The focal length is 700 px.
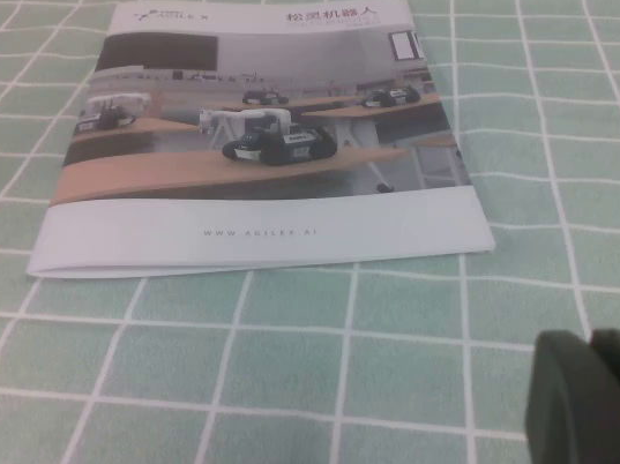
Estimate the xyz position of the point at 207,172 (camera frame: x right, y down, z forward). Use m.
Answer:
(-0.054, -0.032, 0.371)

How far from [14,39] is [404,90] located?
0.29 meters

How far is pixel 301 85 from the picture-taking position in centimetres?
44.1

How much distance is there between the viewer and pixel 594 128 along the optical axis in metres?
0.40

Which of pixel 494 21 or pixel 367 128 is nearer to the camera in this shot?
pixel 367 128

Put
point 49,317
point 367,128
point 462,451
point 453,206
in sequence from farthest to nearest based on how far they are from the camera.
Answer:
point 367,128, point 453,206, point 49,317, point 462,451

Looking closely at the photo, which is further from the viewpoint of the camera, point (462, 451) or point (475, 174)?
point (475, 174)

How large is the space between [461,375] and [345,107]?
0.663ft

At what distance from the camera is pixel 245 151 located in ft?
1.26

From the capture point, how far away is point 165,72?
1.490ft

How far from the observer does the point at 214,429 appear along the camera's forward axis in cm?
25.6

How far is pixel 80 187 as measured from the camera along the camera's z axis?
0.36 metres

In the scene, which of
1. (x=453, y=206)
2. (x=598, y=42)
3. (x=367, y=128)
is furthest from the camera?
(x=598, y=42)

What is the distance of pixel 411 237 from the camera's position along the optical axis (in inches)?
13.00

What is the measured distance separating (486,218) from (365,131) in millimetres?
95

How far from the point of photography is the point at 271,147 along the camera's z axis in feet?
1.28

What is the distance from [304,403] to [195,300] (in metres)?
0.07

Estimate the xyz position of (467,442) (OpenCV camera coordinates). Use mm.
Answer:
(56, 75, 248)

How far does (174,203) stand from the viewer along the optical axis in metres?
0.35

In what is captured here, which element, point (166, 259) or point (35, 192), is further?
point (35, 192)

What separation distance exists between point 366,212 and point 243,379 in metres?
0.11

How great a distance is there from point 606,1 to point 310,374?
40.1 cm

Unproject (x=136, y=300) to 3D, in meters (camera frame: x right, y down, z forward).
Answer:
(-0.077, 0.031, 0.308)
